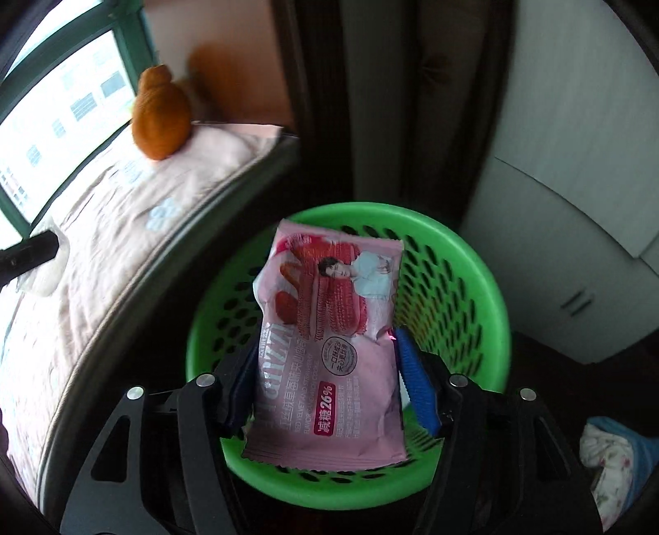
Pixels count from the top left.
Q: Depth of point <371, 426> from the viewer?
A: 8.8 centimetres
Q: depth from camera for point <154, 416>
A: 5.6 centimetres
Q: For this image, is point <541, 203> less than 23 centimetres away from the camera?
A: no
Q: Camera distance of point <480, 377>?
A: 14.9 centimetres
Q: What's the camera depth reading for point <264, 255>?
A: 27.3 centimetres
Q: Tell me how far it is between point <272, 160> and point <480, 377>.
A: 27.8 centimetres
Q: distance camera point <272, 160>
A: 25.0 centimetres
